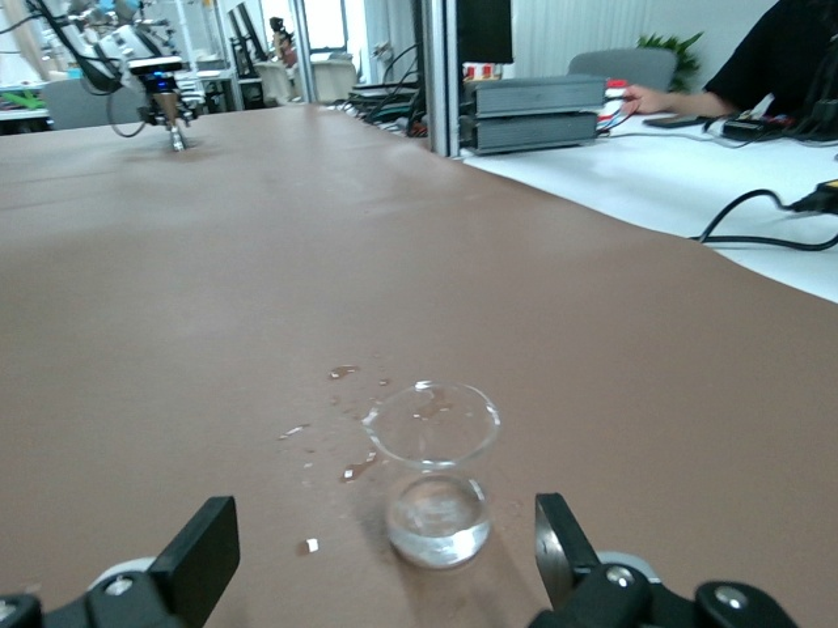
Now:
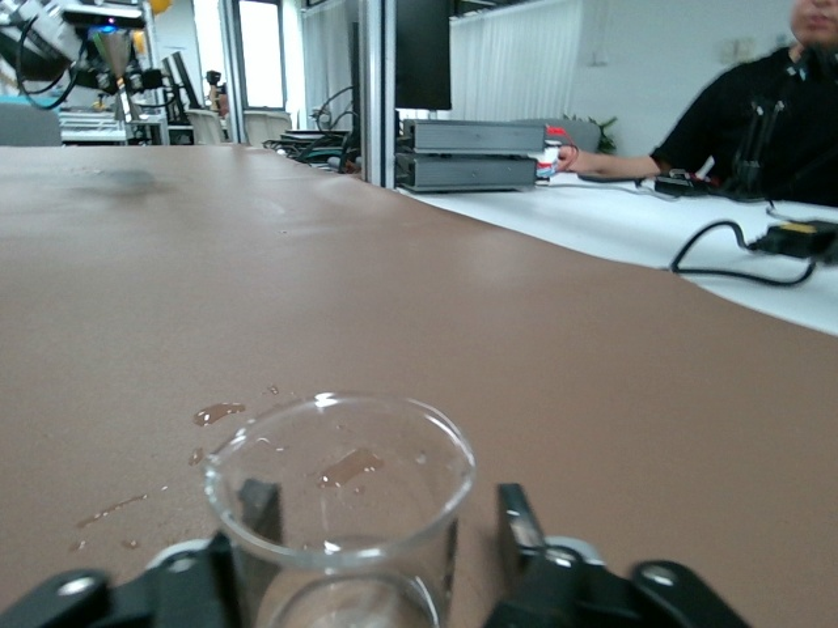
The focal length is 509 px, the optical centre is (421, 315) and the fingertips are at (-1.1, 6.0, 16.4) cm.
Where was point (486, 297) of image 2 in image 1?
[535, 272]
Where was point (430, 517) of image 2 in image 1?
[476, 446]
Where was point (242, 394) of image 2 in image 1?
[356, 358]
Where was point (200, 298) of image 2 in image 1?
[310, 280]
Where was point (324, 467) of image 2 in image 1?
[417, 408]
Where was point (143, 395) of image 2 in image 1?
[290, 360]
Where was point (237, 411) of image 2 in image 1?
[354, 370]
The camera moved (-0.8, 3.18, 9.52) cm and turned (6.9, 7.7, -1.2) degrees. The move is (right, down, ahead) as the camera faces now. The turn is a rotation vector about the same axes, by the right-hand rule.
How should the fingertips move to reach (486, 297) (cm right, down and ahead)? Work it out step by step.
Match in image 1: (535, 272)
Lens distortion: small
Corrected for the turn = (535, 272) rotated by (-6.9, -7.7, 1.2) degrees = (465, 335)
Disparity in y = 335 - 297 = 38 px
Pixels from centre = 335 - 315 = 20 px
Depth = (focal length · move down - pixels from centre · move ahead) / disparity = (509 · 3.18 - 20 · 9.52) / 38 = (1618.62 - 190.4) / 38 = 1428.22 / 38 = 37.6 cm
Right of the camera = (x - centre x) · depth / focal length = (486 - 421) · 37.6 / 509 = 4.8 cm
Down from the camera = (y - centre y) · depth / focal length = (297 - 315) · 37.6 / 509 = -1.3 cm
Offset = (right, down, depth) - fingertips = (4.8, -1.3, 37.6) - (-1.1, 6.0, 16.4) = (5.9, -7.3, 21.2) cm
If I closed now, would that point be between the fingertips? no
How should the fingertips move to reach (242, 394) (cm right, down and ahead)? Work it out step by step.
Match in image 1: (356, 358)
Lens distortion: small
Corrected for the turn = (356, 358) rotated by (-6.9, -7.7, 1.2) degrees = (281, 421)
Disparity in x = 281 - 242 = 39 px
Pixels from centre = 281 - 421 = -140 px
Depth = (focal length · move right - pixels from centre · move ahead) / disparity = (509 · (-0.8) - (-140) · 9.52) / 39 = (-407.2 - (-1332.8)) / 39 = 925.6 / 39 = 23.7 cm
Right of the camera = (x - centre x) · depth / focal length = (242 - 421) · 23.7 / 509 = -8.3 cm
Down from the camera = (y - centre y) · depth / focal length = (394 - 315) · 23.7 / 509 = 3.7 cm
Offset = (right, down, depth) - fingertips = (-8.3, 3.7, 23.7) - (-1.1, 6.0, 16.4) = (-7.2, -2.3, 7.3) cm
If I closed now, would that point be between the fingertips? no
